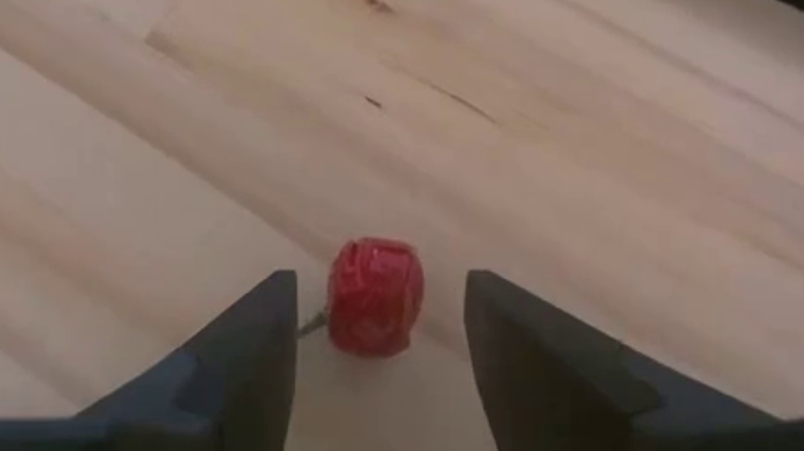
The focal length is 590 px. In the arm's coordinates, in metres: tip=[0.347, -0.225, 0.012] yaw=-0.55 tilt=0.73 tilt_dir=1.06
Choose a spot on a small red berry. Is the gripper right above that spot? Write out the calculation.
Small red berry: at (375, 296)
Where the gripper would land: (388, 294)
Offset right in the picture ≈ -0.002 m
Offset up in the picture ≈ 0.000 m
Picture right, in the arm's axes = (cos(yaw), sin(yaw)) = (cos(-0.55), sin(-0.55)) = (0.853, -0.523)
Picture up, in the arm's axes = (-sin(yaw), cos(yaw)) = (0.523, 0.853)
Move = offset right × picture right + offset up × picture up = -0.002 × (0.853, -0.523) + 0.000 × (0.523, 0.853) = (-0.002, 0.001) m
New position = tip + move = (0.347, -0.225) + (-0.002, 0.001) = (0.345, -0.224) m
Length of the move = √((-0.002)² + 0.001²) = 0.002 m
Lined up (within 0.02 m)? 0.002 < 0.02, so yes
